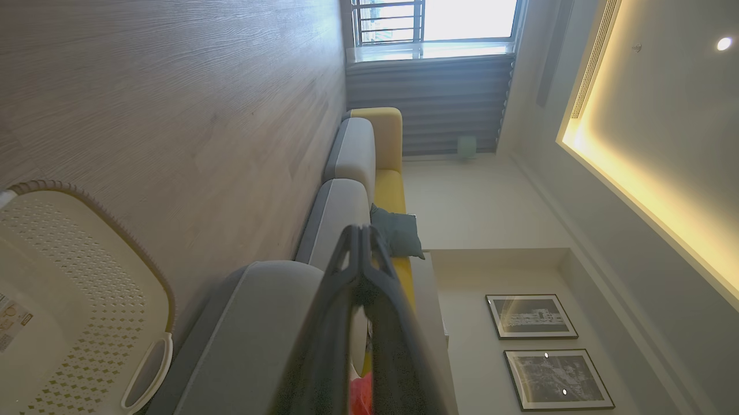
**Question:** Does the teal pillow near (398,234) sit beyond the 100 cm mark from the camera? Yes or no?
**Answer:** yes

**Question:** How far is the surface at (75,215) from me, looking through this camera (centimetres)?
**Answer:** 32.2 cm

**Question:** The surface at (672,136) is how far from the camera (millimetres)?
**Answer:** 2015 mm

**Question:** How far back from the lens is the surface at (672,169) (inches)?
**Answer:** 78.9 in

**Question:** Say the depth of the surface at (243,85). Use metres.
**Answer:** 0.968 m

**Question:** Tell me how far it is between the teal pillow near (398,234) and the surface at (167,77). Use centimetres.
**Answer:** 172.3 cm

